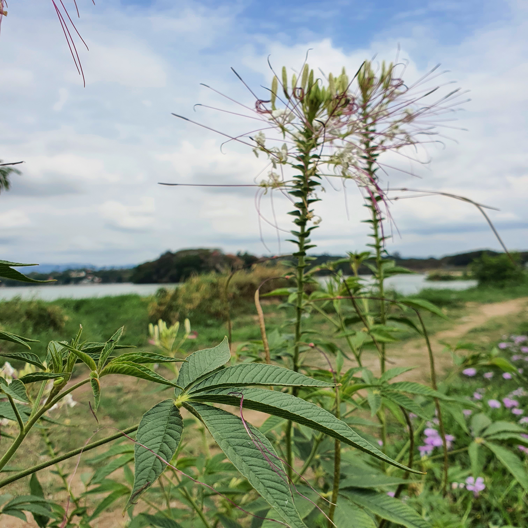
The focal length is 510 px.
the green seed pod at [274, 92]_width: 0.004 m
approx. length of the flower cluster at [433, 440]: 0.046 m
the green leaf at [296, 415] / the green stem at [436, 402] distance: 0.230 m
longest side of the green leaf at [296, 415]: 0.097 m
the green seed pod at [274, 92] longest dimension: 0.024 m
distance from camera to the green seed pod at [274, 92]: 0.377 m
